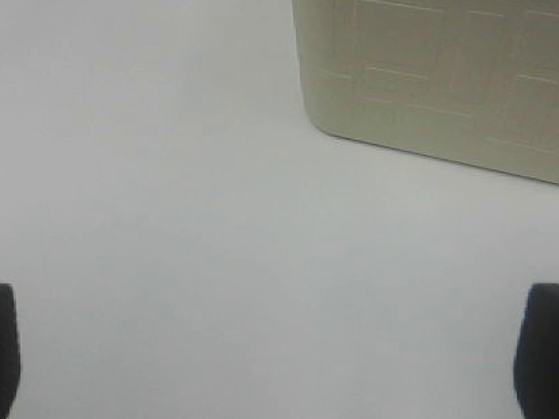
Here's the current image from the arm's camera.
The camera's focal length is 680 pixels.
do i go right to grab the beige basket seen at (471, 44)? Yes
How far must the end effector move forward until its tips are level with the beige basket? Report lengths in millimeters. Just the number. 251
